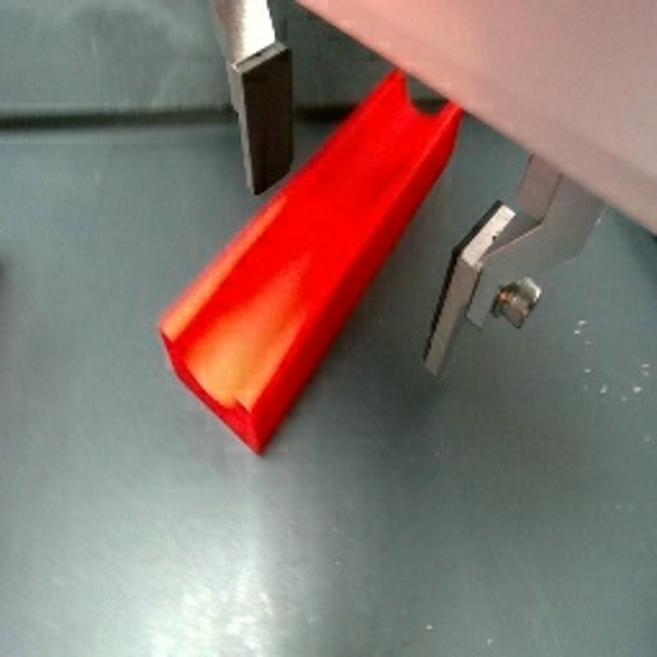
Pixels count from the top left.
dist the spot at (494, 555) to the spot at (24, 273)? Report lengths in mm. 189 millimetres
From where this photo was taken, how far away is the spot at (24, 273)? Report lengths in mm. 162 millimetres
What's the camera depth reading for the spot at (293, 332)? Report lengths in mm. 123 millimetres
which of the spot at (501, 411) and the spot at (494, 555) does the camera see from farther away the spot at (501, 411)
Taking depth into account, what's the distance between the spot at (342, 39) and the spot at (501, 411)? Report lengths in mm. 155 millimetres
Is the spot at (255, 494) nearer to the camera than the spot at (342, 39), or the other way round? the spot at (255, 494)
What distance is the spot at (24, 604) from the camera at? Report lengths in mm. 108 millimetres
